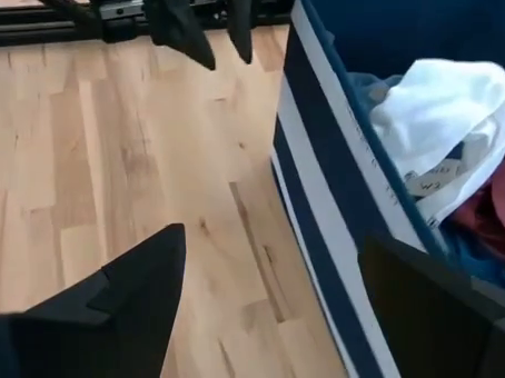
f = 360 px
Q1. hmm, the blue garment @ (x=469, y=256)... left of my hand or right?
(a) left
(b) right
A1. (b) right

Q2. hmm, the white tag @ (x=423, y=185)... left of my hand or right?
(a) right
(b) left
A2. (a) right

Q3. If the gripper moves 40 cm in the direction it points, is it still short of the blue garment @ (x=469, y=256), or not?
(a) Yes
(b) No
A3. (b) No

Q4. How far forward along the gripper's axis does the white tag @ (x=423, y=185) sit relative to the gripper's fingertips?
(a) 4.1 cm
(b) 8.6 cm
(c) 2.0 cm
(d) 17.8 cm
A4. (d) 17.8 cm

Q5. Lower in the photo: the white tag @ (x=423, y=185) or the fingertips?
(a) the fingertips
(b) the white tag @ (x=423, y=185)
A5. (a) the fingertips

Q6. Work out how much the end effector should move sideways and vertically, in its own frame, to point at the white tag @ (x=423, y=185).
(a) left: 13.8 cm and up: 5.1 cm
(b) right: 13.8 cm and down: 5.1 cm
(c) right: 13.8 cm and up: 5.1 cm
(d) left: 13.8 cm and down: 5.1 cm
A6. (b) right: 13.8 cm and down: 5.1 cm

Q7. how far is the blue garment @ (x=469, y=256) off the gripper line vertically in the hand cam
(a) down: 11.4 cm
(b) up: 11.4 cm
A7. (a) down: 11.4 cm

